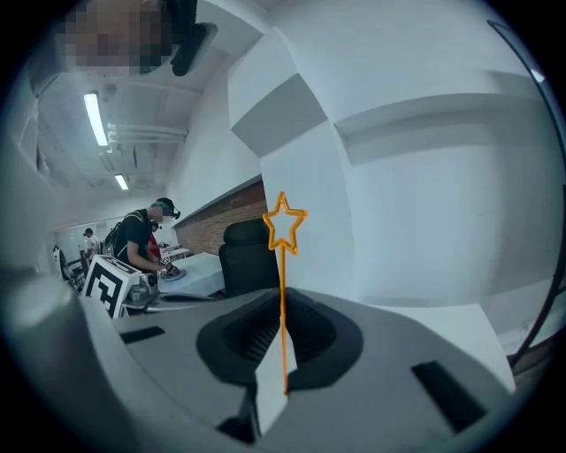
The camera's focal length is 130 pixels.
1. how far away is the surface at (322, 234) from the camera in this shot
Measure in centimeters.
51.6
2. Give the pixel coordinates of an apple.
no apple in view
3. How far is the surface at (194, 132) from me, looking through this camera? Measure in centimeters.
151.5
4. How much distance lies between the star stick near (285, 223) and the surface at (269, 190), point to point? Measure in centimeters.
19.1
